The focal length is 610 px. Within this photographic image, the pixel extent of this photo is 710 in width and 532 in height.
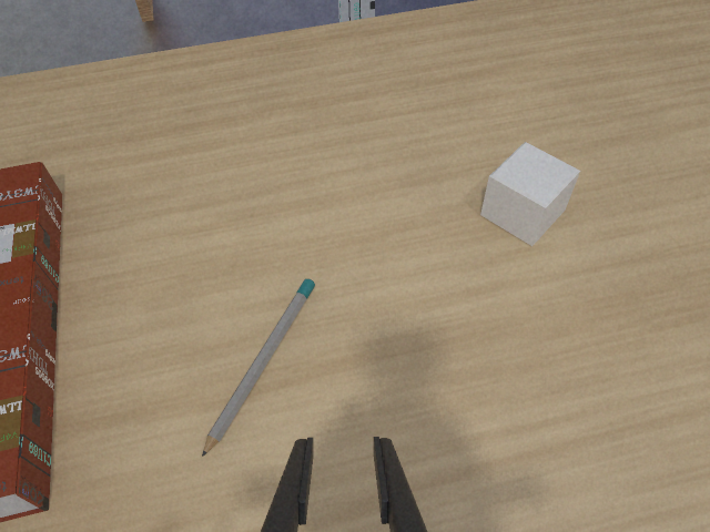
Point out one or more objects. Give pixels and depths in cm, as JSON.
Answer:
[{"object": "pencil", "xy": [257, 366], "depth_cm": 33.4}, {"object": "cube", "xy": [528, 193], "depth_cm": 35.9}]

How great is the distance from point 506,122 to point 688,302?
0.18 meters

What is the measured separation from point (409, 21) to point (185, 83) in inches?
7.92

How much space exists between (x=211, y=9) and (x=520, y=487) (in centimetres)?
198.9

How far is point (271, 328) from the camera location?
356 mm

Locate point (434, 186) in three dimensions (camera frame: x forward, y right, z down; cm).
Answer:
(41.7, 5.5, -5.5)

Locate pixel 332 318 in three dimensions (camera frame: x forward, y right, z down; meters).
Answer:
(0.358, -0.013, 0.031)

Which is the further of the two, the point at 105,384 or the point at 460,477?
the point at 105,384

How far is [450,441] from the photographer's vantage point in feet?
1.03

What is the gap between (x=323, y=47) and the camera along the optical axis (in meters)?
0.51

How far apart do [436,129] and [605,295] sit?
17.3 cm

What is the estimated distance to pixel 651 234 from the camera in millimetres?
388

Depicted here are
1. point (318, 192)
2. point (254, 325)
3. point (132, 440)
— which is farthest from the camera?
point (318, 192)

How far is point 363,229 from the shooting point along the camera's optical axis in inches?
15.62

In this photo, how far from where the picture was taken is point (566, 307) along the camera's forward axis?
0.36 m

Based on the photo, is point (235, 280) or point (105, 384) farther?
point (235, 280)

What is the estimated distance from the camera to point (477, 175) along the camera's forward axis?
0.42m

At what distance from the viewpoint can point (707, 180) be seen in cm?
41.4
